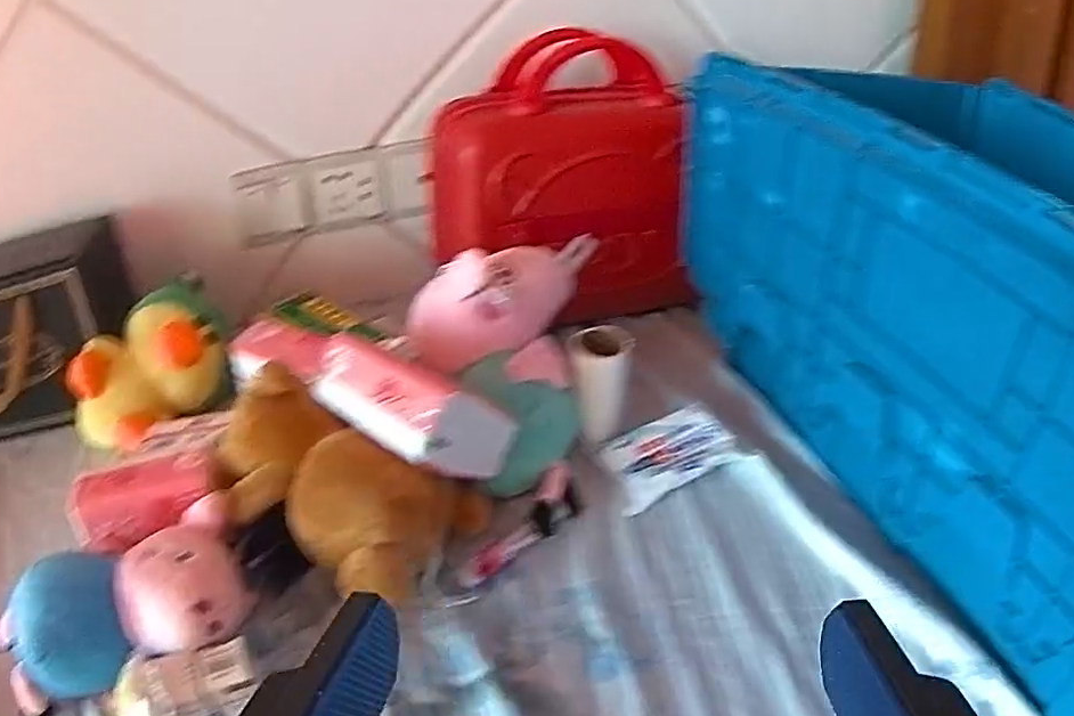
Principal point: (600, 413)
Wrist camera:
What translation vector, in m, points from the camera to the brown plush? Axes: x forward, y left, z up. 0.402, 0.140, -0.044
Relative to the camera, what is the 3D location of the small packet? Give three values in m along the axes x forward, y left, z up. 0.546, -0.057, -0.022
